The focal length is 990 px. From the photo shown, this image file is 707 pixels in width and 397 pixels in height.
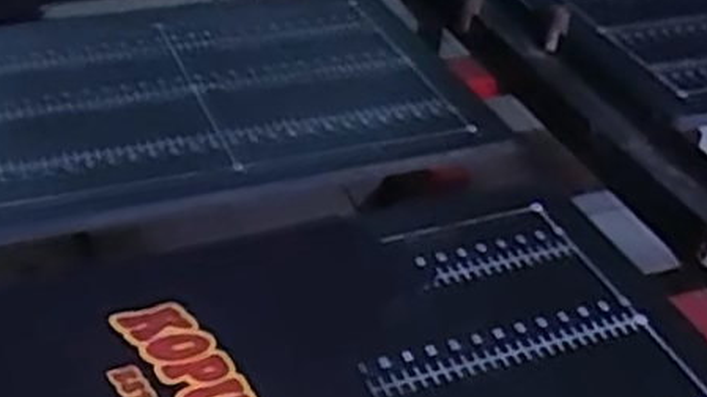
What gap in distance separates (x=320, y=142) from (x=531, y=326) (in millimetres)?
294

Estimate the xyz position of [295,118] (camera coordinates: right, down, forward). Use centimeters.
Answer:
(-5.9, -8.0, 100.4)

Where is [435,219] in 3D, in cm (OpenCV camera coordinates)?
(7.4, 1.9, 90.5)

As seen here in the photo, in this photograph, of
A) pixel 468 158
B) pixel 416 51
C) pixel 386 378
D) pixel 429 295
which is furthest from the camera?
pixel 416 51

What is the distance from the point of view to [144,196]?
90.0 centimetres

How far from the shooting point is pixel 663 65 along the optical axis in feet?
3.69

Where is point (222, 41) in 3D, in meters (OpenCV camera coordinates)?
(-0.151, -0.181, 1.142)

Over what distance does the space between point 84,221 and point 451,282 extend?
0.33 m

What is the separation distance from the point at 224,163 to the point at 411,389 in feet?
1.02

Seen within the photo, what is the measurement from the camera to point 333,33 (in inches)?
45.79

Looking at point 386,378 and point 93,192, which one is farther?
point 93,192

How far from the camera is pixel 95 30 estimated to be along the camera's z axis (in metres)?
1.10

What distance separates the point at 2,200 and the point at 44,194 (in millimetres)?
37

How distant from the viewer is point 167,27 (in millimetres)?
1142

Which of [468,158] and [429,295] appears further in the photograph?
[468,158]

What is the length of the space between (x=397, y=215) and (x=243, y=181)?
0.15m

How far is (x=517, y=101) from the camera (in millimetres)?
1172

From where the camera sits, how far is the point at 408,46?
1224mm

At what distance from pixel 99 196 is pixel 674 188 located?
1.799 feet

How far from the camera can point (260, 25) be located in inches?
45.32

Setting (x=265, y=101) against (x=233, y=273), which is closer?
(x=233, y=273)

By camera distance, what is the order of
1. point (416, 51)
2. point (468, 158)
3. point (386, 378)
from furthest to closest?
point (416, 51) → point (468, 158) → point (386, 378)

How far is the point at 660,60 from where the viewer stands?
3.700 feet
